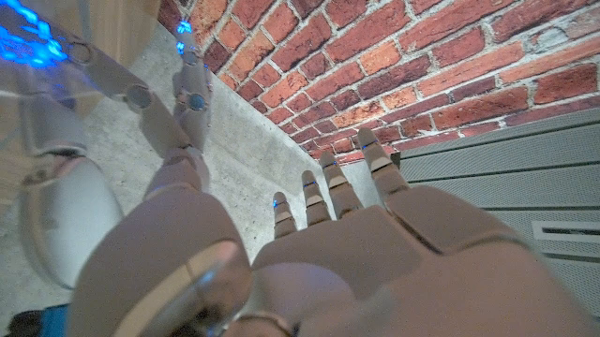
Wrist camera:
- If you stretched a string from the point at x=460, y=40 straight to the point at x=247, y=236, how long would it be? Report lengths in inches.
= 30.9
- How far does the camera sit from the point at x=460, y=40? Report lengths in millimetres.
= 429
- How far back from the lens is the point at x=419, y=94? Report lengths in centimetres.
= 56.5
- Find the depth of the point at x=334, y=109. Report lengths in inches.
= 27.4
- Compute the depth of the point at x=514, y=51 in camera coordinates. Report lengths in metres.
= 0.423
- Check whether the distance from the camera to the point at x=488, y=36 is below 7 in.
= no
